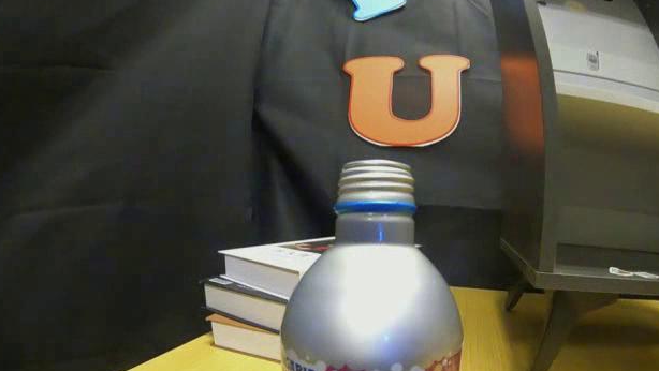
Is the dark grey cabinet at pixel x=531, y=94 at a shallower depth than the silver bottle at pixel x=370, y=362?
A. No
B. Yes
A
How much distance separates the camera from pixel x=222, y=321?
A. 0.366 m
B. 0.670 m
A
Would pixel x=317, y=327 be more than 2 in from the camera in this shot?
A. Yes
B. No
A
